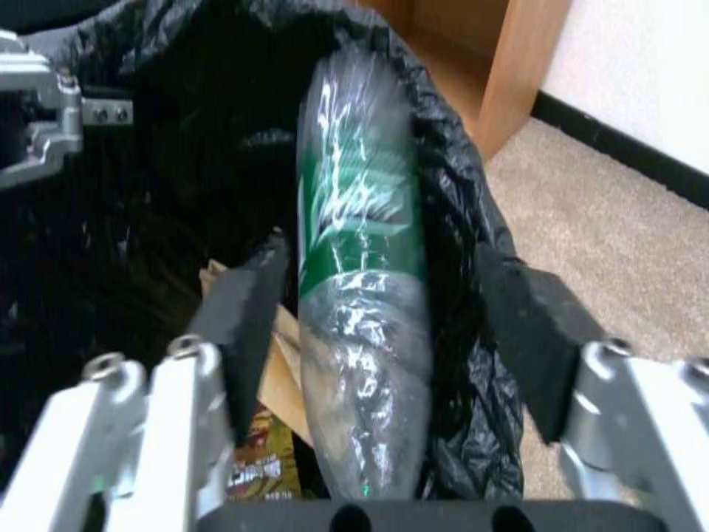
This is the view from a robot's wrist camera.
farther from camera (the spot at (x=572, y=82) vs the spot at (x=659, y=320)): the spot at (x=572, y=82)
farther from camera (the spot at (x=657, y=131) vs the spot at (x=565, y=241)): the spot at (x=657, y=131)
the spot at (x=651, y=195) z distance from camera: 76.3 cm
camera depth of the spot at (x=564, y=66): 83.0 cm
depth to the spot at (x=588, y=168): 80.2 cm
real distance the spot at (x=659, y=320) to the spot at (x=572, y=82): 46.6 cm
direct distance the spot at (x=588, y=168)–the spot at (x=565, y=241): 23.7 cm
distance from the spot at (x=651, y=195) to the spot at (x=564, y=66): 28.4 cm
